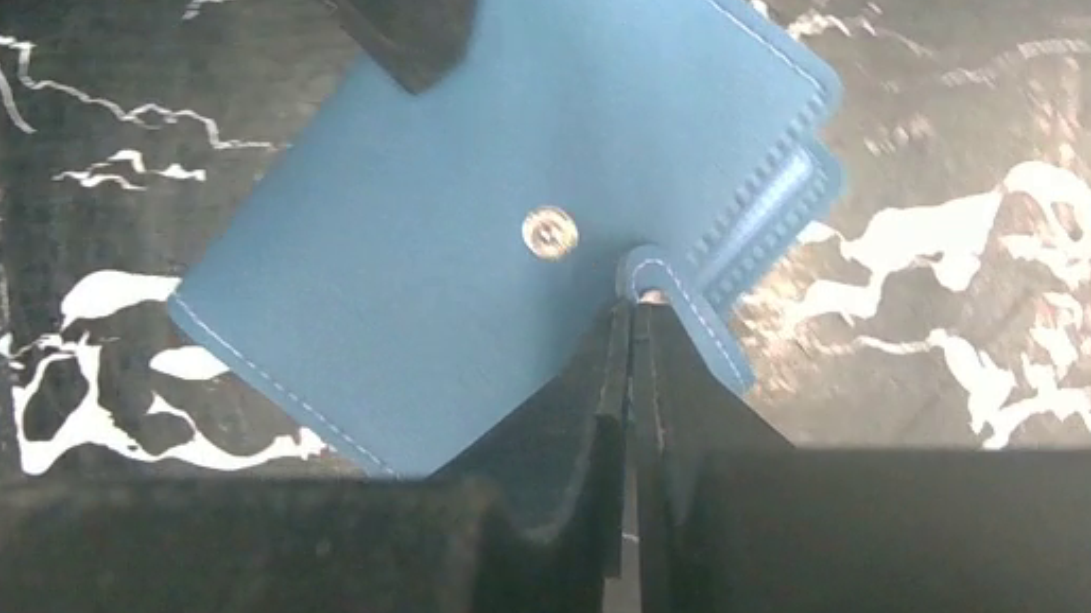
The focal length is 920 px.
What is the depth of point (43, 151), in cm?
17.4
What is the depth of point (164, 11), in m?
0.173
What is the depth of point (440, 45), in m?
0.156
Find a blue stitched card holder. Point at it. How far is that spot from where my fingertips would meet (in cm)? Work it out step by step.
Where the fingertips would meet: pixel (633, 322), depth ≈ 14.9 cm
Blue stitched card holder: pixel (608, 153), depth ≈ 16.2 cm
Ahead = object depth − fingertip depth = 16.2 − 14.9 = 1.3 cm
Right of the fingertips ≈ -0.5 cm
Down from the fingertips ≈ -2.8 cm
Distance = √(ahead² + right² + down²) = √(1.3² + (-0.5)² + (-2.8)²) = 3.1 cm
